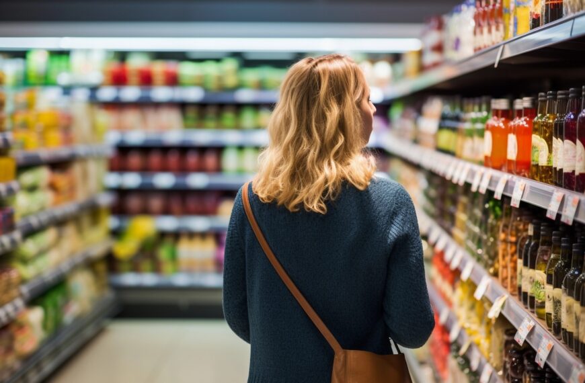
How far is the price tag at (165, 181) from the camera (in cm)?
654.7
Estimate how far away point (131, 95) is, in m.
6.547
